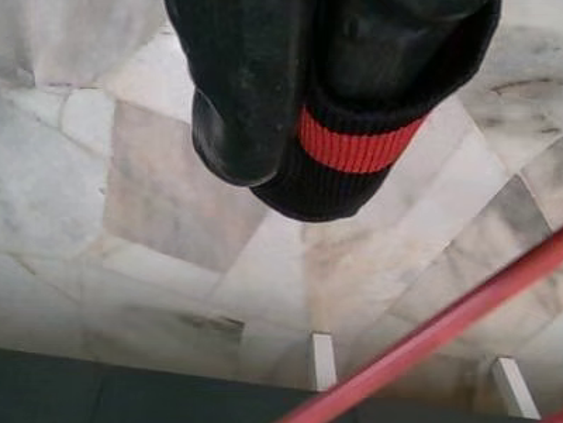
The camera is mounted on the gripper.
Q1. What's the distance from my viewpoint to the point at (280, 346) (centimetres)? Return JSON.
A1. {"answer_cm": 110.4}

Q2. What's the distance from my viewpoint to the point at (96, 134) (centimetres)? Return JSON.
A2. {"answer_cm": 83.5}

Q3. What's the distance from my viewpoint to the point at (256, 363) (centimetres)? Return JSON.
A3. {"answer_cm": 113.0}

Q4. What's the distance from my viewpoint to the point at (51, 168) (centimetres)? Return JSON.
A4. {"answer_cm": 86.4}

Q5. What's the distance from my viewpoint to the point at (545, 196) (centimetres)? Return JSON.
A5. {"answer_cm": 91.1}

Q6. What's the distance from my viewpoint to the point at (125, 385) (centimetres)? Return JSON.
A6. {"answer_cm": 78.7}

